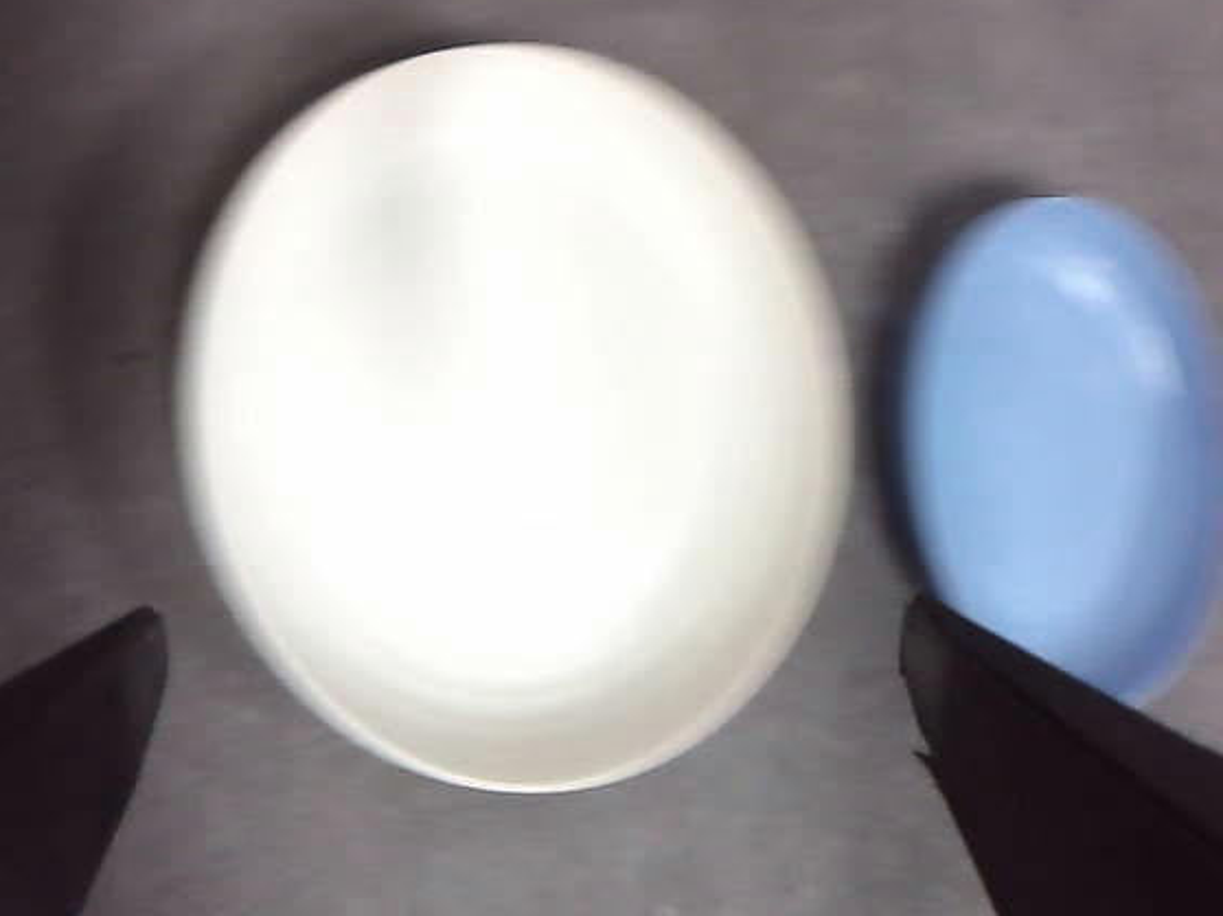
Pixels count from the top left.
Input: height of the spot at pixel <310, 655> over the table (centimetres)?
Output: 2.1 cm
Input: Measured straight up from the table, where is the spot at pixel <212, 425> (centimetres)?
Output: 1.9 cm
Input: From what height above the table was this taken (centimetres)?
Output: 25.8 cm
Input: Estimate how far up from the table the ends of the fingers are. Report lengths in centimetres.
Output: 15.0 cm
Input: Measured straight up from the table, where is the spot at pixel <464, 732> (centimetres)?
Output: 1.7 cm
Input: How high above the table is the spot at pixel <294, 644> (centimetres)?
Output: 2.2 cm
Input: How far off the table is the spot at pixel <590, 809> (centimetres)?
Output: 0.0 cm
